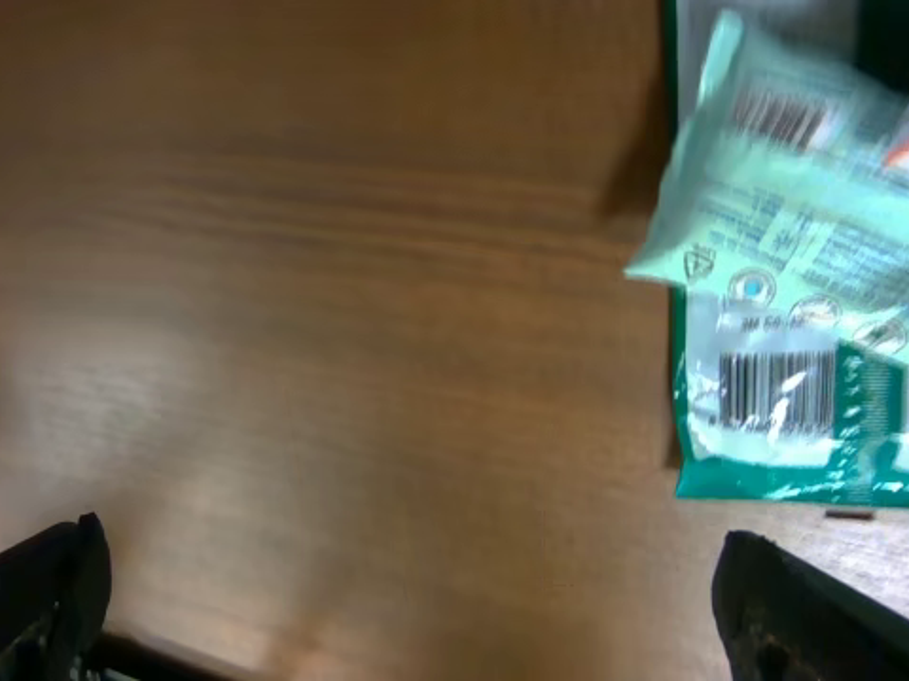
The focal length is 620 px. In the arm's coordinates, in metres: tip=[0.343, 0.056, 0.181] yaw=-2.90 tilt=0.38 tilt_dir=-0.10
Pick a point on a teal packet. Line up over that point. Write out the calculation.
Teal packet: at (796, 229)
Spot straight below the gripper: (552, 302)
Gap right in the picture ~ 0.075 m
Gap up in the picture ~ 0.039 m
Picture right, in the arm's axes = (cos(yaw), sin(yaw)) = (cos(-2.90), sin(-2.90)) = (-0.971, -0.239)
Picture up, in the arm's axes = (-sin(yaw), cos(yaw)) = (0.239, -0.971)
Move = gap right * picture right + gap up * picture up = 0.075 * (-0.971, -0.239) + 0.039 * (0.239, -0.971) = (-0.064, -0.056) m
Target = tip + move = (0.343, 0.056) + (-0.064, -0.056) = (0.279, 0.000) m
Length of the move = sqrt((-0.064)**2 + (-0.056)**2) = 0.085 m
Lined up before moving (within 0.02 m)? 0.085 >= 0.02, so no
